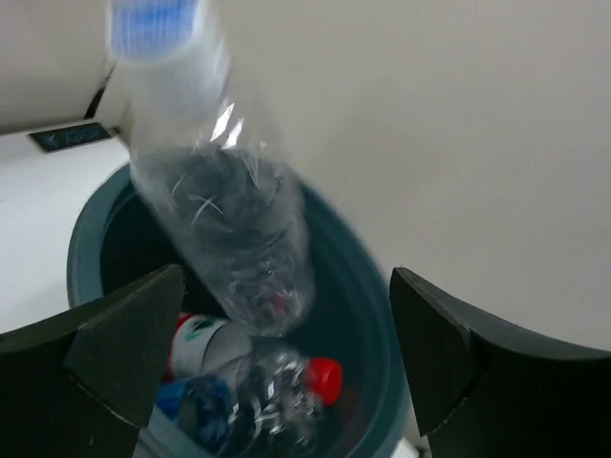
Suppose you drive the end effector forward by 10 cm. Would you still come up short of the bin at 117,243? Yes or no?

No.

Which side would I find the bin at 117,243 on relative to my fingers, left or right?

Left.

